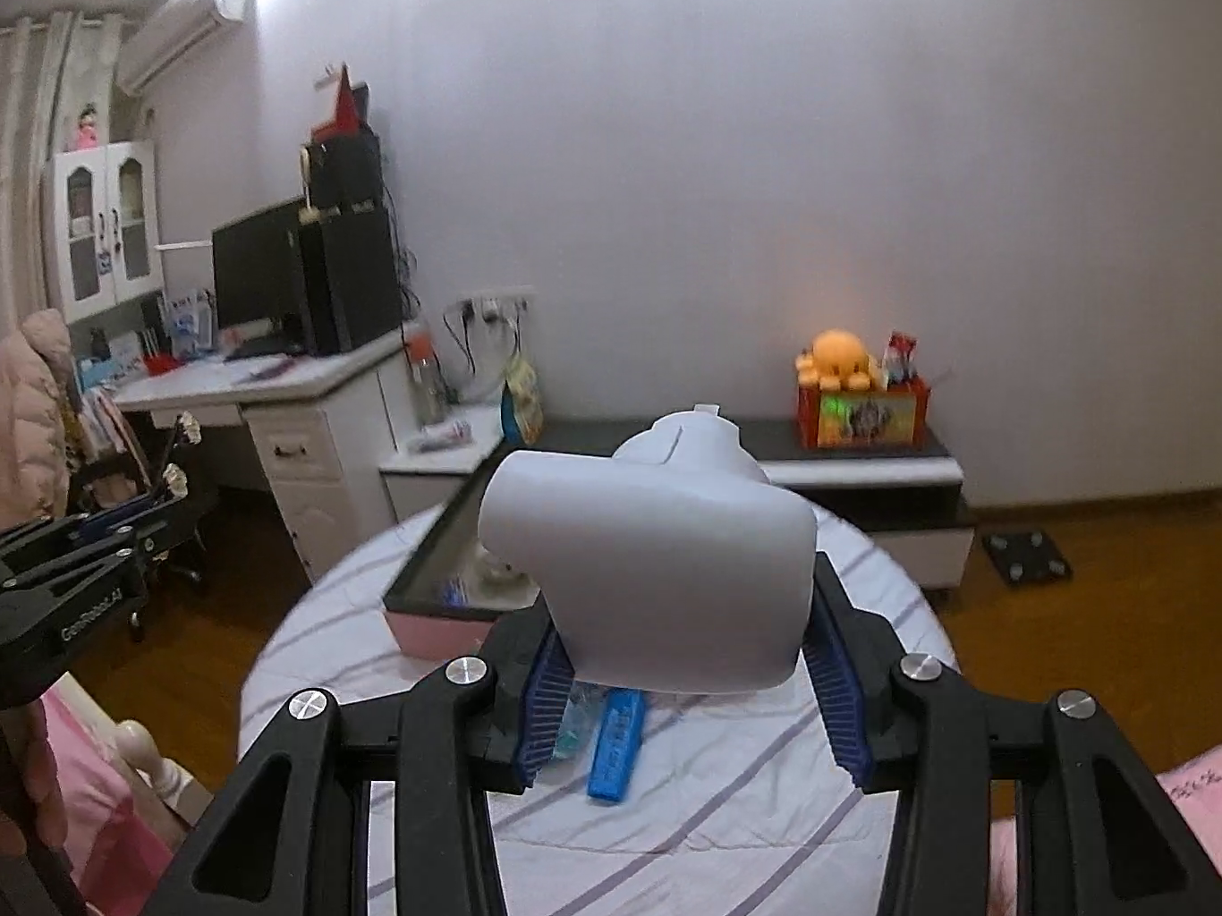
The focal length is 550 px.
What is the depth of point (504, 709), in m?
0.07
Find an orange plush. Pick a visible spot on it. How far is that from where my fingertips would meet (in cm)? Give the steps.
Where the fingertips would meet: pixel (692, 581), depth: about 12.9 cm
Orange plush: pixel (835, 361), depth: about 128.1 cm
Forward = object depth - fingertip depth = 128.1 - 12.9 = 115.2 cm
Right of the fingertips: about 35.2 cm
Down from the fingertips: about -19.7 cm
Total distance = sqrt(forward^2 + right^2 + down^2) = sqrt(115.2^2 + 35.2^2 + (-19.7)^2) = 122.1 cm
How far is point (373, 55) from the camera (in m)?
1.18
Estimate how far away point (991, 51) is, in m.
1.08
